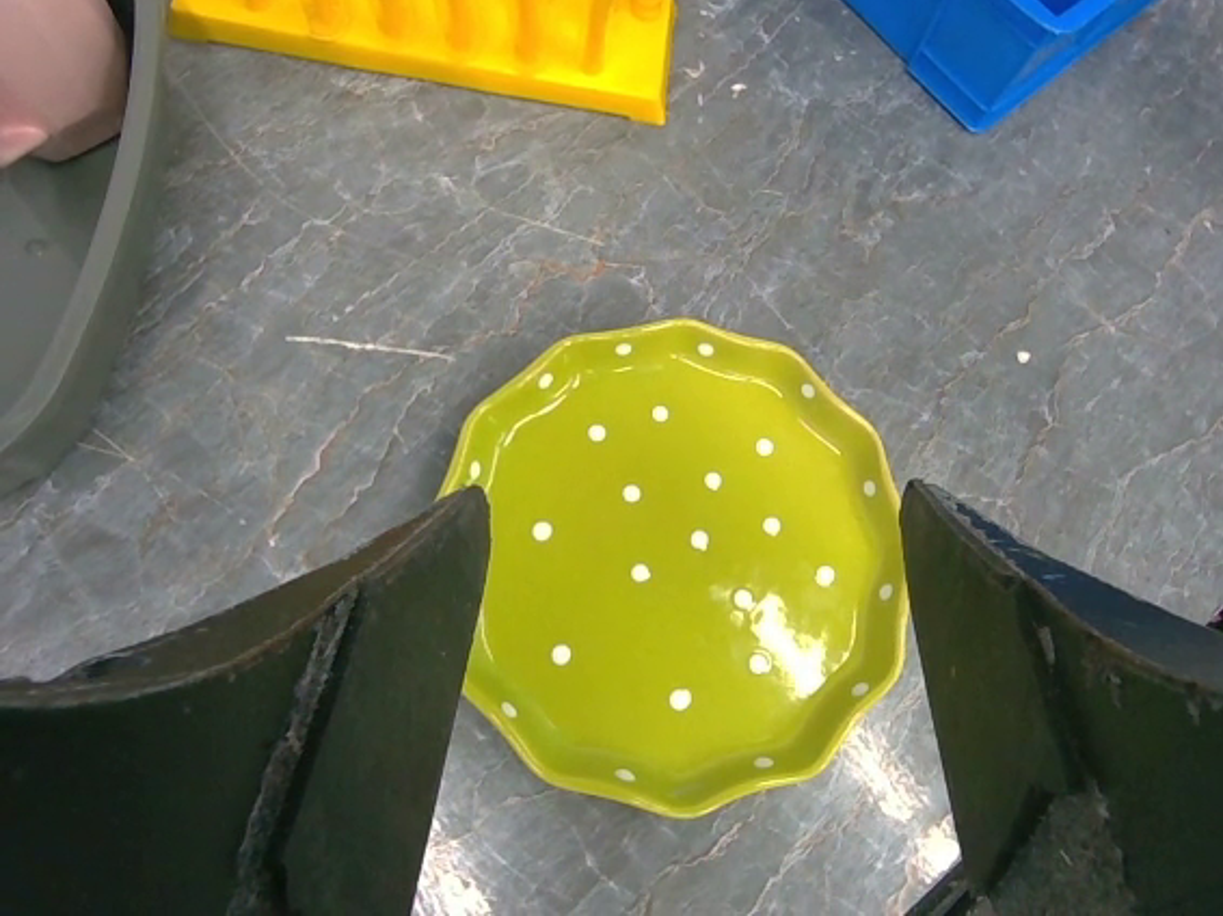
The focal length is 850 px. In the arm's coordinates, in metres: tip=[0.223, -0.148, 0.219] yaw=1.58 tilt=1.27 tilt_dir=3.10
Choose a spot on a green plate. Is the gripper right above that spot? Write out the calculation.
Green plate: pixel (694, 614)
Where the gripper would land: (618, 639)
Error right in the picture ≈ 0.030 m
Error up in the picture ≈ 0.010 m
Picture right, in the arm's axes = (cos(yaw), sin(yaw)) = (cos(1.58), sin(1.58)) = (-0.009, 1.000)
Picture up, in the arm's axes = (-sin(yaw), cos(yaw)) = (-1.000, -0.009)
Move = error right × picture right + error up × picture up = 0.030 × (-0.009, 1.000) + 0.010 × (-1.000, -0.009) = (-0.010, 0.030) m
Target = tip + move = (0.223, -0.148) + (-0.010, 0.030) = (0.213, -0.118) m
Distance to move = √((-0.010)² + 0.030²) = 0.032 m
Lined up (within 0.02 m)? 0.032 ≥ 0.02, so no
